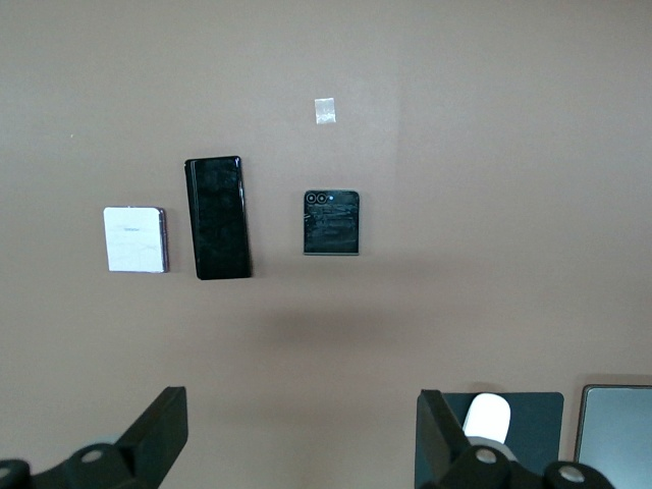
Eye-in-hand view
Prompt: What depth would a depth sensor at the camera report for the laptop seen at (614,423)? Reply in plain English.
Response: 0.547 m.

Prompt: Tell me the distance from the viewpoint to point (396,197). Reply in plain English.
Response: Close to 0.509 m.

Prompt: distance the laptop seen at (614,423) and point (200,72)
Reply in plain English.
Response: Approximately 0.728 m.

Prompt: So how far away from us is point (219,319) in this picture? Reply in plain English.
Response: Close to 0.540 m.

